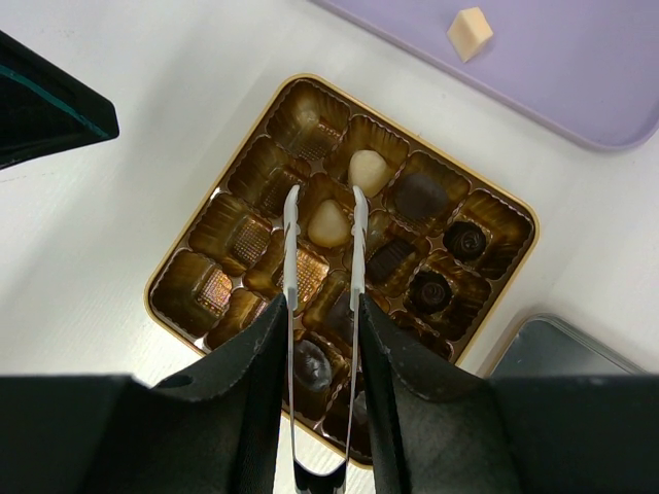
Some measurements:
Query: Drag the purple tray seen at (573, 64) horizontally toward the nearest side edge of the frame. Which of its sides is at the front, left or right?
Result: right
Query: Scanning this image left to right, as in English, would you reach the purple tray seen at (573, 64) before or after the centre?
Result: after
